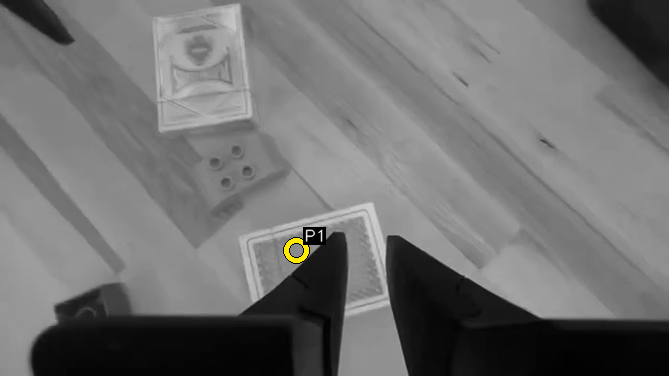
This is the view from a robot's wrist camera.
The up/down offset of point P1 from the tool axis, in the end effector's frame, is 2.3 inches down.
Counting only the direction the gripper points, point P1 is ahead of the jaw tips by 3.8 inches.
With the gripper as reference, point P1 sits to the left.
